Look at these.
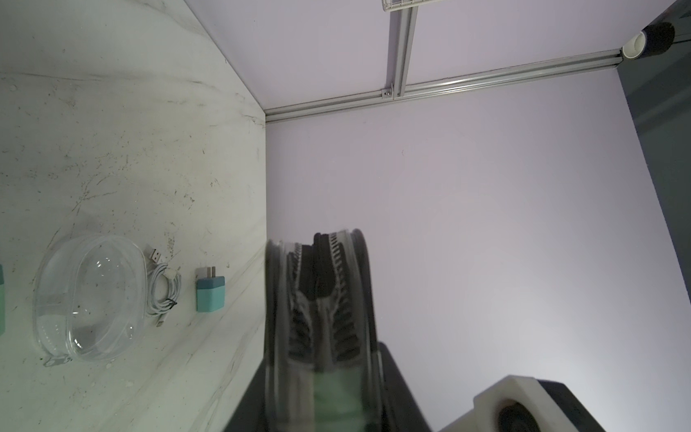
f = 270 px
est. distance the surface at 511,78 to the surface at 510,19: 0.191 meters
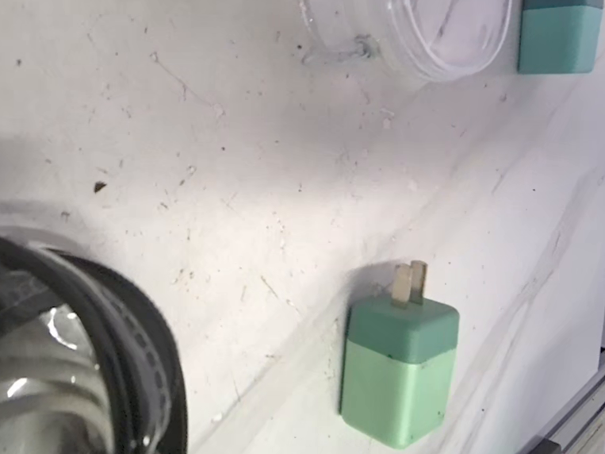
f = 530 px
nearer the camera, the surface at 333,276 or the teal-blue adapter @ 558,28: The surface at 333,276
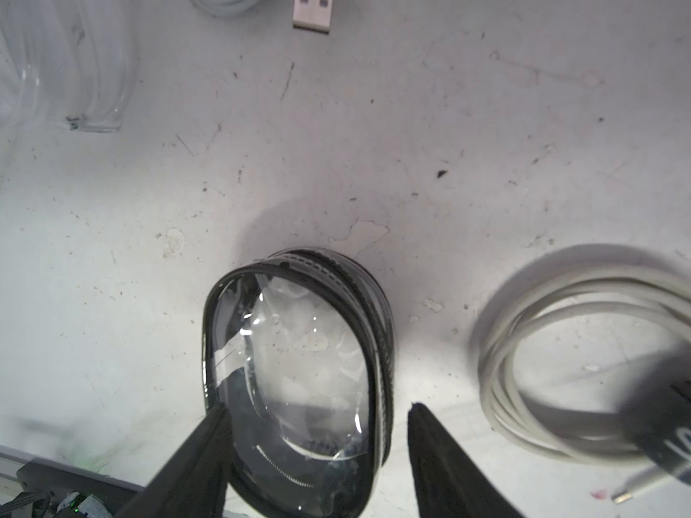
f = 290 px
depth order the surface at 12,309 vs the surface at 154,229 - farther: The surface at 12,309
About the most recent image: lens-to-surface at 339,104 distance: 0.106 meters
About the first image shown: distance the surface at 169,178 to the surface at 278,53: 0.392 meters
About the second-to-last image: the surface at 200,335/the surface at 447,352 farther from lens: The surface at 447,352
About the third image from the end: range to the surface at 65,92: 0.241 meters
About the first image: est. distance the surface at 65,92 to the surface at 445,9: 0.620 meters
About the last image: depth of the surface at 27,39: 0.095 meters
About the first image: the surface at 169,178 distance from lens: 0.373 meters
